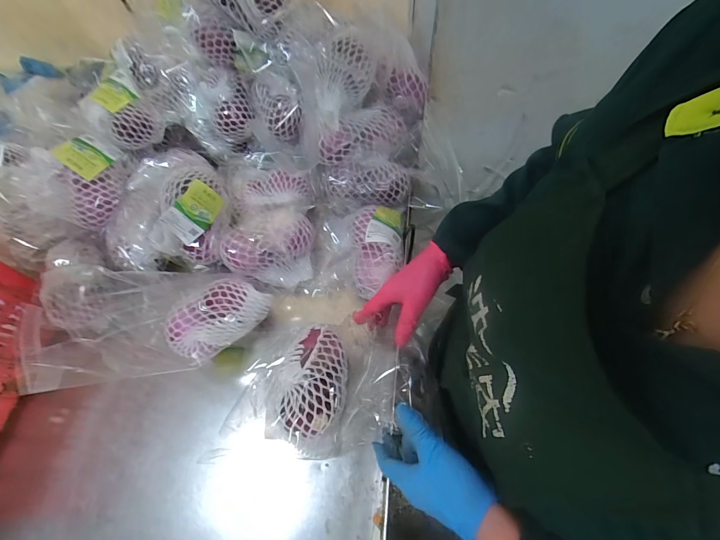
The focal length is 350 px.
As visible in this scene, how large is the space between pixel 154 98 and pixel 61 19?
1.318 feet

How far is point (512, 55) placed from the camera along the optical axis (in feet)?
1.569

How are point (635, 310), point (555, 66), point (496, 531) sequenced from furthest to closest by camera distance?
point (555, 66) > point (496, 531) > point (635, 310)

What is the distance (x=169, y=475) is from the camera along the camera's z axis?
0.494 m

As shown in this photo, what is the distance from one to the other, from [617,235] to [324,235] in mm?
464

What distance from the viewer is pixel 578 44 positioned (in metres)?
0.452

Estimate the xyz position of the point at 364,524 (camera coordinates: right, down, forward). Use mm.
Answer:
(6, 333, 456)

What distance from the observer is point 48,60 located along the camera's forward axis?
0.923 meters

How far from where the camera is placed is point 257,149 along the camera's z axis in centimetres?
68.2

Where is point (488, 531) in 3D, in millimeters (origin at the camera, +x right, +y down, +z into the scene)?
(112, 229, 304)

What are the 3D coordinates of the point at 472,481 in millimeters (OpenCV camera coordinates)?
(102, 192, 316)

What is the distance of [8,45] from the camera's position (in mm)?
896

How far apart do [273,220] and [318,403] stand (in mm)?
297

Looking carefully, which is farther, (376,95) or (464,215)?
(376,95)

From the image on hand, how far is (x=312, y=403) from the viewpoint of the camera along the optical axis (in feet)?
1.461

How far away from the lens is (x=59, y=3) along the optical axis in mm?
774

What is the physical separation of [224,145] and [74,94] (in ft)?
1.443

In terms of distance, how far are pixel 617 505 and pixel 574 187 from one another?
7.94 inches

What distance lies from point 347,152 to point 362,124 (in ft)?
0.166

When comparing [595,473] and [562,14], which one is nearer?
[595,473]

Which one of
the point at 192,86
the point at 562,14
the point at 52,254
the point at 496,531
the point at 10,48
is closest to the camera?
the point at 496,531

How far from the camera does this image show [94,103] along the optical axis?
0.578m
